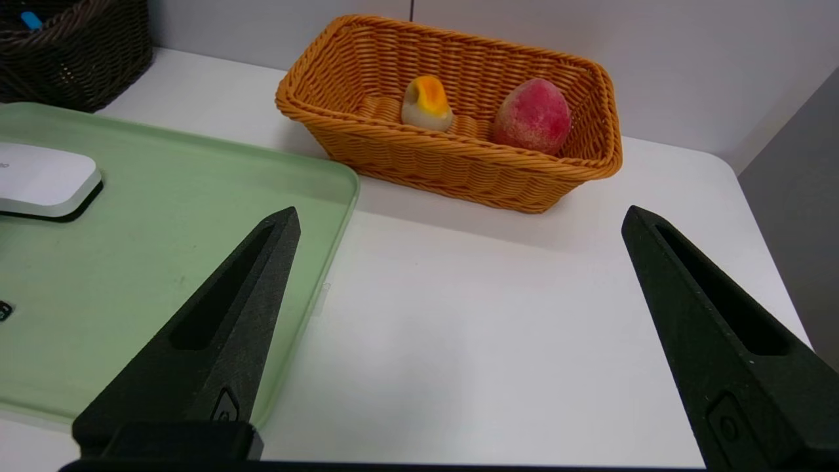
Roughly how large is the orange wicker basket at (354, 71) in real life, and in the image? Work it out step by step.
Physical size ≈ 29.3 cm
Edge pixels: (281, 80), (620, 148)
Size in the image = √((620 − 281)² + (148 − 80)²) = 346 px
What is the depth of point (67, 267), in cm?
32.4
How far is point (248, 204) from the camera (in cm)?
38.3
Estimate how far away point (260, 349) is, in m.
0.09
